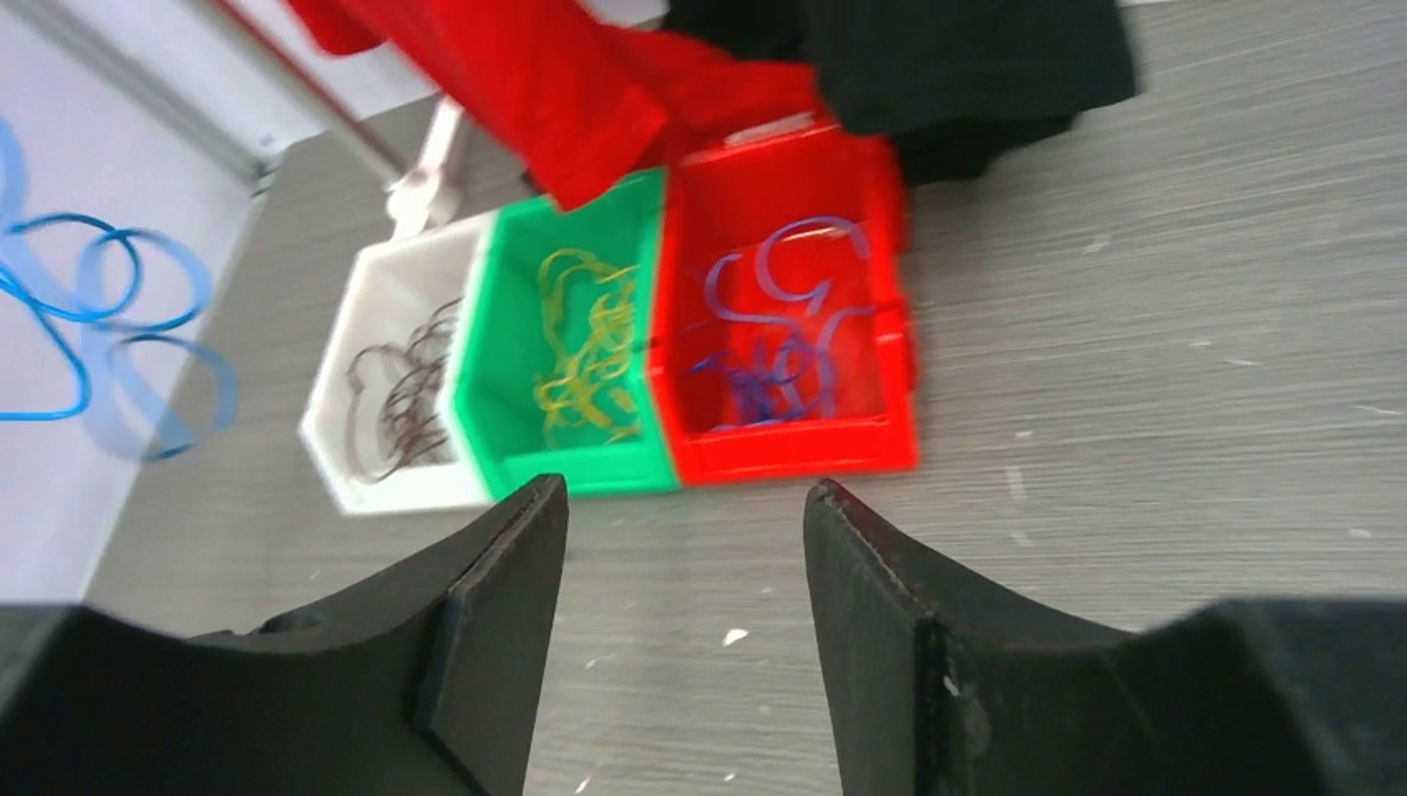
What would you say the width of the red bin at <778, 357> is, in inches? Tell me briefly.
My estimate is 4.8 in.

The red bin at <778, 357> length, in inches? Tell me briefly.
Around 7.1 in long.

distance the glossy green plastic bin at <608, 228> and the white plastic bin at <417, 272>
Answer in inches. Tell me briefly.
6.2 in

